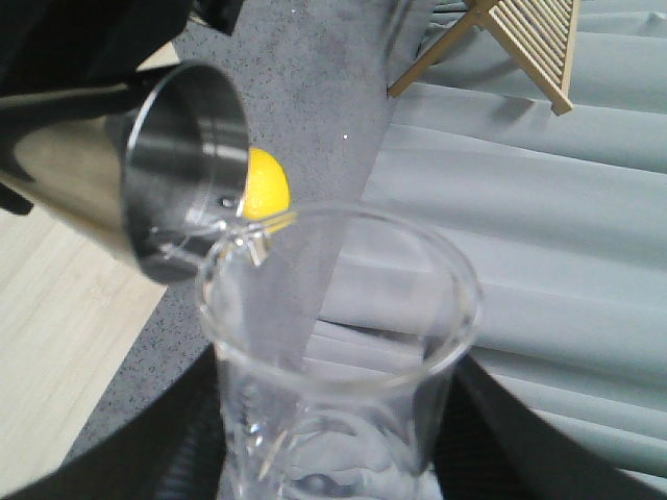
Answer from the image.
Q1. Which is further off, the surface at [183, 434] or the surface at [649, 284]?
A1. the surface at [649, 284]

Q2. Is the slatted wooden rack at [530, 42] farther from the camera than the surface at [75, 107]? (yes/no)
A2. yes

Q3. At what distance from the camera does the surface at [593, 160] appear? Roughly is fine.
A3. about 30 inches

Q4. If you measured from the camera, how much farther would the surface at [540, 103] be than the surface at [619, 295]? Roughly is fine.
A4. about 7 inches

